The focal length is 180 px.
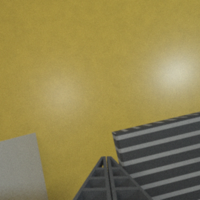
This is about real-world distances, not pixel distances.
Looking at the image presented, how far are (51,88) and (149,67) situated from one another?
63.8 centimetres

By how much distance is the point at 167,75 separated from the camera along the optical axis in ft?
3.854

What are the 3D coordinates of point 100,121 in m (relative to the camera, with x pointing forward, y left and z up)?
(1.116, -0.005, -0.134)

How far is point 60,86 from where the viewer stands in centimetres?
112.2

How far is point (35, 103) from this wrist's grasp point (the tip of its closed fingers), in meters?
1.017

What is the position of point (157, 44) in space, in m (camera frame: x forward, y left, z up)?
(1.192, -0.377, 0.360)

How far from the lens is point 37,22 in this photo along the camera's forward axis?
1.155 metres

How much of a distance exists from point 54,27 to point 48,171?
35.44 inches

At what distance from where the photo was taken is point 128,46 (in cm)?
117.8

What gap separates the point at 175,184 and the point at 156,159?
31 mm

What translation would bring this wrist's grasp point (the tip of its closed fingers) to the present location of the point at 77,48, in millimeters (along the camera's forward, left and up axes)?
(986, 148, 385)

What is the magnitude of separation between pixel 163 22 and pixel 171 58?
250 millimetres

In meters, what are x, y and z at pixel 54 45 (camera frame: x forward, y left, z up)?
(1.147, 0.291, 0.348)

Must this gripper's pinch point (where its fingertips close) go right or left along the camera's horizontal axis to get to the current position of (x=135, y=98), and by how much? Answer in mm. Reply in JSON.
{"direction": "right", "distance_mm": 219}

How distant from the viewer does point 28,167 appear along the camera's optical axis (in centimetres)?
85.7

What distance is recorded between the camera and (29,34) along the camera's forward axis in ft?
3.754

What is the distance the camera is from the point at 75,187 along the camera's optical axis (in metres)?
1.066

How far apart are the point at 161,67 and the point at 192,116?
1.053 metres

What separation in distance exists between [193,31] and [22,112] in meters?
1.229

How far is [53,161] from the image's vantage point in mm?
1074

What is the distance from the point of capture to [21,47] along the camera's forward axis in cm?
113.2
